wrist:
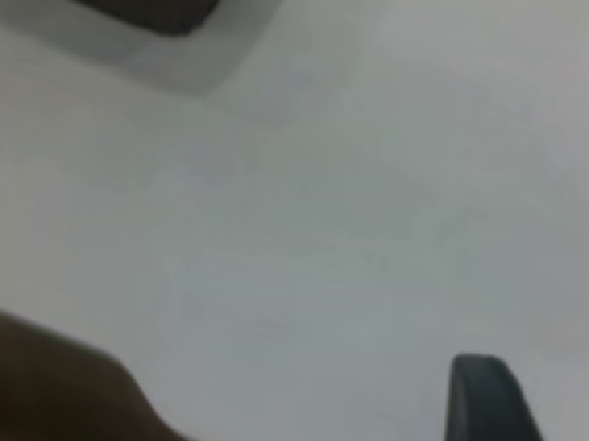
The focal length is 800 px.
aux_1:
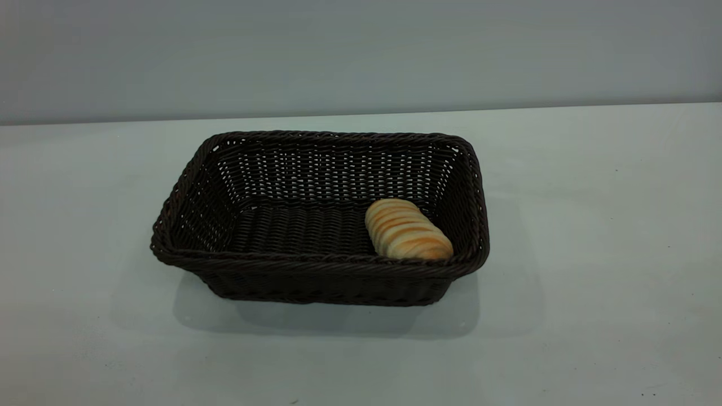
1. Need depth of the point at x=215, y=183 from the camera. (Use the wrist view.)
18.4 inches
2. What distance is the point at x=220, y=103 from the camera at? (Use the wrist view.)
19.4 inches
